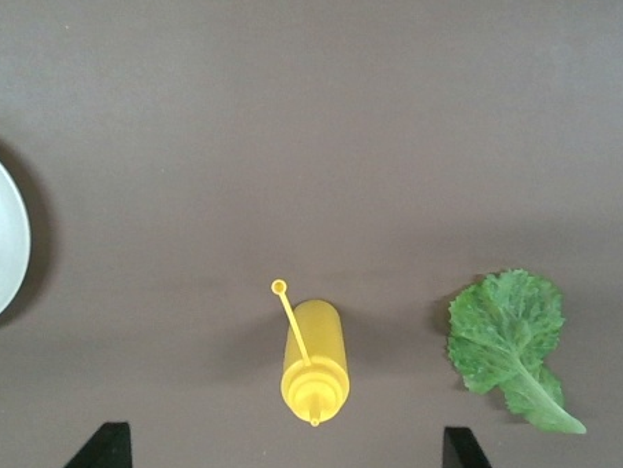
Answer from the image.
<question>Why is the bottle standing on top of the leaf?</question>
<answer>It isn't; they are apart on the surface.</answer>
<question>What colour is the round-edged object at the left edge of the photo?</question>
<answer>It is white.</answer>
<question>Compare the depth of the yellow squeeze bottle at <314, 364> and the spot at pixel <186, 259>; which is closer to the camera?</question>
<answer>The yellow squeeze bottle at <314, 364> is closer to the camera.</answer>
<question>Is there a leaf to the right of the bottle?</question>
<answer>Yes, there is.</answer>
